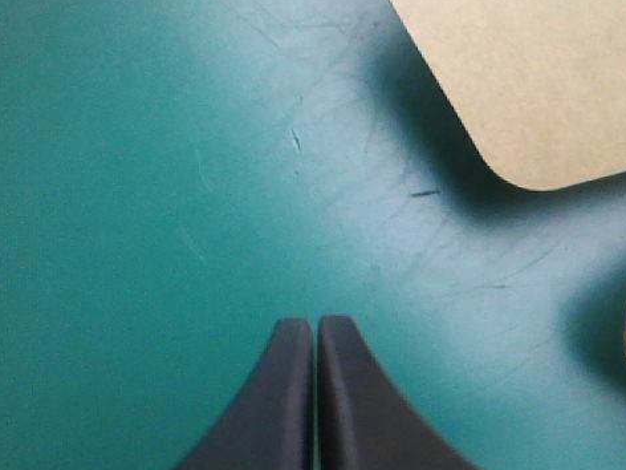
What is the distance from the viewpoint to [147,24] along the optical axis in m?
0.259

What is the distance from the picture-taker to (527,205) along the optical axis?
0.230 metres

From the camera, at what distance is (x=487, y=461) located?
0.220 m

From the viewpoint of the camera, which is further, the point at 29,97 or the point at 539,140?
the point at 29,97

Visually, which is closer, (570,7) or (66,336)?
(570,7)

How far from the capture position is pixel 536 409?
220 millimetres

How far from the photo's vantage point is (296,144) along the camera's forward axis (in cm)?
24.4

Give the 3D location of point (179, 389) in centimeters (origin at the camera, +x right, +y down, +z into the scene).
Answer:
(-4.7, 5.4, 23.6)

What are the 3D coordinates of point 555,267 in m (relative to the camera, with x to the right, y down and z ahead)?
(0.082, 0.011, 0.225)

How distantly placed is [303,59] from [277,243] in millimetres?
72

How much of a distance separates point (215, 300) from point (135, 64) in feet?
0.327

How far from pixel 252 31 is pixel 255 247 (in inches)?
3.37

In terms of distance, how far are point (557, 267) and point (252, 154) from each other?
11.5 centimetres

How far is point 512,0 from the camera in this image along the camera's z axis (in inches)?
6.95

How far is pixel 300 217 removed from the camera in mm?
239

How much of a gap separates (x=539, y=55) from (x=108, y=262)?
16.5 centimetres

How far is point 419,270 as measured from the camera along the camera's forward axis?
0.231m

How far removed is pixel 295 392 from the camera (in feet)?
0.297

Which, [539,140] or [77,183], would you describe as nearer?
[539,140]

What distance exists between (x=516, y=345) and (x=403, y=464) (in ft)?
0.527

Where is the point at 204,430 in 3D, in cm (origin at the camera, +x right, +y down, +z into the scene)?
(-3.7, 6.8, 23.3)
